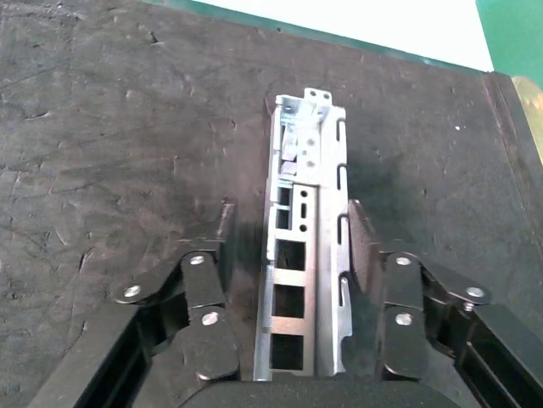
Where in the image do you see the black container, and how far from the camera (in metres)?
(79, 171), 0.144 metres

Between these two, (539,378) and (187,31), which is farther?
(187,31)

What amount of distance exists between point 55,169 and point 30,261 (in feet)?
0.12

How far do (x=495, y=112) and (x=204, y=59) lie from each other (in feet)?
0.71

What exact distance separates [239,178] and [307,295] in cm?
6.1

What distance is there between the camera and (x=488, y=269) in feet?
0.73

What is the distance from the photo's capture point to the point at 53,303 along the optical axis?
12.7 cm

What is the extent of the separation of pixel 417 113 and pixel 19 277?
0.748ft

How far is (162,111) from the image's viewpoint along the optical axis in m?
0.17

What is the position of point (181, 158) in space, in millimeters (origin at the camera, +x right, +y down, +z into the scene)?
(-40, -20, 163)

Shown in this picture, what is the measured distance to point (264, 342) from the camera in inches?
5.41

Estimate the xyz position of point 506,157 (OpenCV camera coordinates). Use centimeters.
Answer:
(16.8, -3.3, 26.2)

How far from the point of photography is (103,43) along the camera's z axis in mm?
164

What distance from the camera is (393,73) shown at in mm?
241

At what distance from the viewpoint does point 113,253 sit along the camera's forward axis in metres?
0.14

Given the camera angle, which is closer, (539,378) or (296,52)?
(539,378)

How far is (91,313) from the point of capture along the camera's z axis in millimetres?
130
